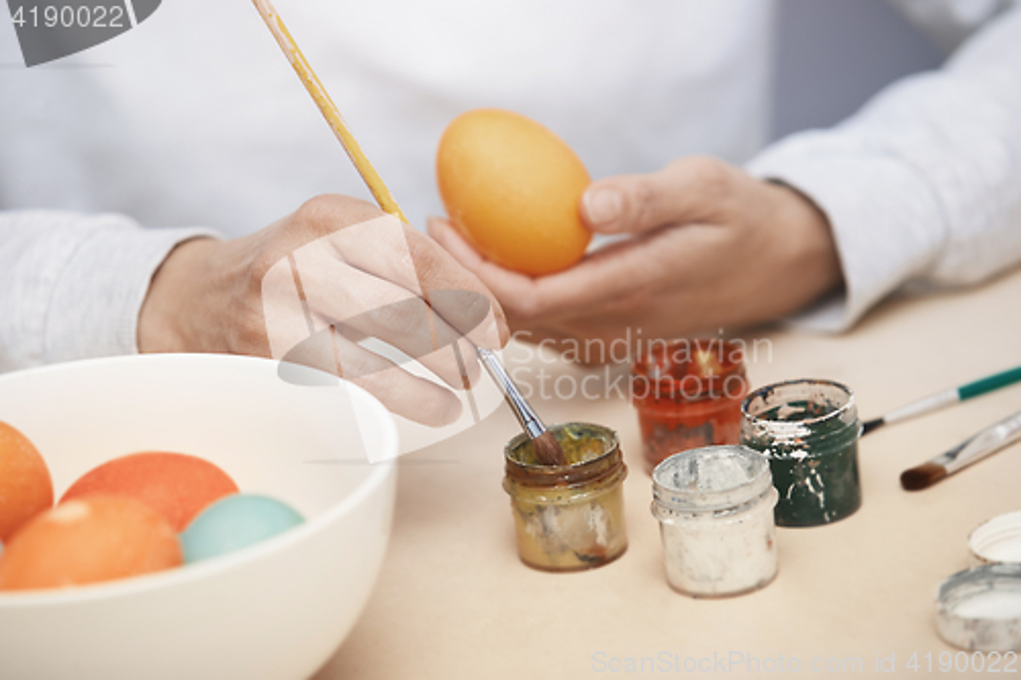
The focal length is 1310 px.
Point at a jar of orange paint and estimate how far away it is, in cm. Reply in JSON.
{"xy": [689, 395], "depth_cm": 47.4}
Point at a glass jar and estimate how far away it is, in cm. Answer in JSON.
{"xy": [807, 448], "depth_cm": 42.2}
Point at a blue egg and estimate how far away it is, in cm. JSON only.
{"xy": [235, 525], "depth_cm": 33.8}
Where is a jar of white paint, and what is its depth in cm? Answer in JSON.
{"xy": [715, 519], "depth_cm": 39.5}
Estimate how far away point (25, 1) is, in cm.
67.1
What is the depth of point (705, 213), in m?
0.58
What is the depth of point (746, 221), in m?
0.60
